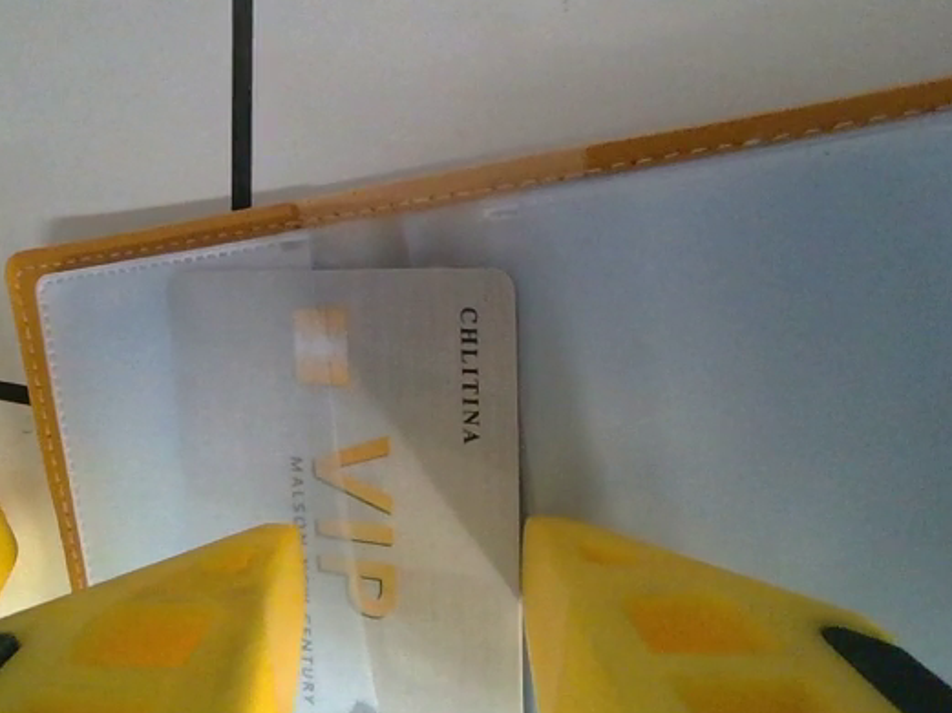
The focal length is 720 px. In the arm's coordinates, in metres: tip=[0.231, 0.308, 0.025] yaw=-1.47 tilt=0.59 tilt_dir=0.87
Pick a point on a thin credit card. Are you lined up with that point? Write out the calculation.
Thin credit card: pixel (348, 397)
Going straight down, the gripper lands at: (426, 546)
Gap right in the picture ≈ -0.011 m
Gap up in the picture ≈ 0.020 m
Picture right, in the arm's axes = (cos(yaw), sin(yaw)) = (cos(-1.47), sin(-1.47)) = (0.101, -0.995)
Picture up, in the arm's axes = (-sin(yaw), cos(yaw)) = (0.995, 0.101)
Move = gap right · picture right + gap up · picture up = -0.011 · (0.101, -0.995) + 0.020 · (0.995, 0.101) = (0.019, 0.013) m
Goal = tip + move = (0.231, 0.308) + (0.019, 0.013) = (0.250, 0.321) m
Length of the move = √(0.019² + 0.013²) = 0.023 m
Lined up (within 0.02 m)? 0.023 ≥ 0.02, so no
